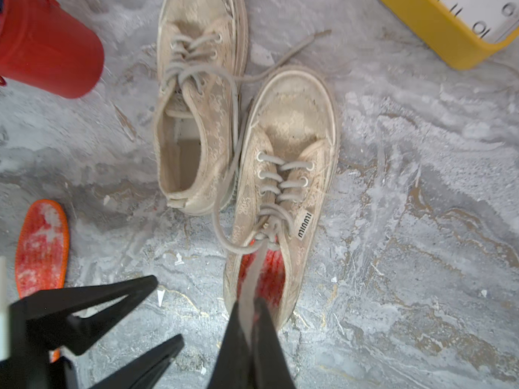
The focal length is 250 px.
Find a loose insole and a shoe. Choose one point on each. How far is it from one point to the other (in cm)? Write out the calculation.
Loose insole: at (41, 245), depth ≈ 33.0 cm
Shoe: at (279, 182), depth ≈ 22.7 cm
Gap in the image plane ≈ 31.0 cm
Depth gap = 33.0 - 22.7 = 10.3 cm
Straight-line distance = sqrt(gap in the image plane^2 + depth gap^2) = sqrt(31.0^2 + 10.3^2) = 32.7 cm
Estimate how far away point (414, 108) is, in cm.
26.6
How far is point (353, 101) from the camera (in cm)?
27.6
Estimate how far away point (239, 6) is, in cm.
26.6
